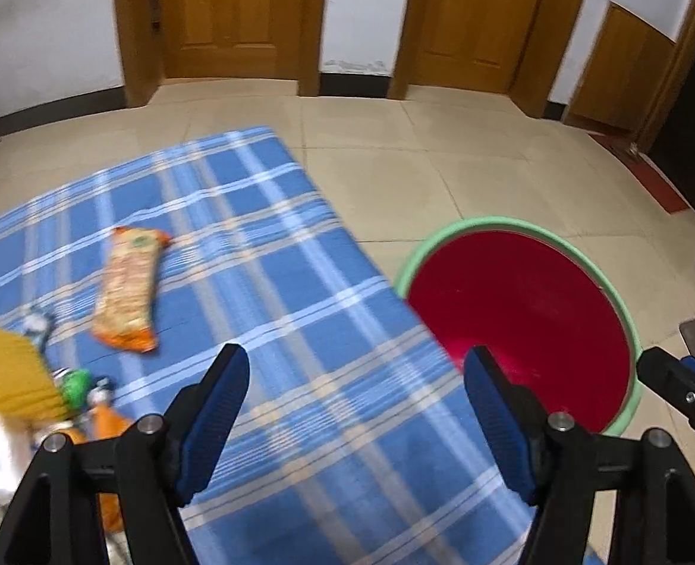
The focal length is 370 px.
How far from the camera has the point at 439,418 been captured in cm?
20.4

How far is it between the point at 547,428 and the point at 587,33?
232.2 cm

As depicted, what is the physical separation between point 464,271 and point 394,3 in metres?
1.522

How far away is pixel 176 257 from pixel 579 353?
0.420 metres

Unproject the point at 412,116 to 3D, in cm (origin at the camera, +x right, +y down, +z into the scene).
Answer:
(31.0, -79.1, 159.9)

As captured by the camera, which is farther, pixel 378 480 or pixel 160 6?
pixel 160 6

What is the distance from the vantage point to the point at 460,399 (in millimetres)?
213

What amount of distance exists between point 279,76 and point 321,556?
201.9 centimetres

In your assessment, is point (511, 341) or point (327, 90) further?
point (327, 90)

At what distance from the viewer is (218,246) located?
269 mm

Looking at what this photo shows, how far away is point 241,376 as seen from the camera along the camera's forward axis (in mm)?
110

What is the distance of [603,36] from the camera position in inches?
53.26

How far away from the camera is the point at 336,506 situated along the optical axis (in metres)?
0.170

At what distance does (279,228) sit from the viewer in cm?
28.8

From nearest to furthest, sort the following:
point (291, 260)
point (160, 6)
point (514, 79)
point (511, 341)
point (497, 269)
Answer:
1. point (291, 260)
2. point (497, 269)
3. point (511, 341)
4. point (160, 6)
5. point (514, 79)

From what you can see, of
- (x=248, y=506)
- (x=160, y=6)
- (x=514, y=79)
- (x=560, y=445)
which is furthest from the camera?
(x=514, y=79)

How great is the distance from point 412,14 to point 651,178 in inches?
70.61

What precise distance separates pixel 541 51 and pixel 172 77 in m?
2.158

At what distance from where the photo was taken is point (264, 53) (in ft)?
5.251

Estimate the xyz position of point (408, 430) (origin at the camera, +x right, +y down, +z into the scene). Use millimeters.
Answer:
(34, 87, 199)

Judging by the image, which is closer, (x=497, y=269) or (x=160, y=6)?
(x=497, y=269)

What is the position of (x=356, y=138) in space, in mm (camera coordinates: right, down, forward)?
(34, -588, 1415)

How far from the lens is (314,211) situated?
0.302 m
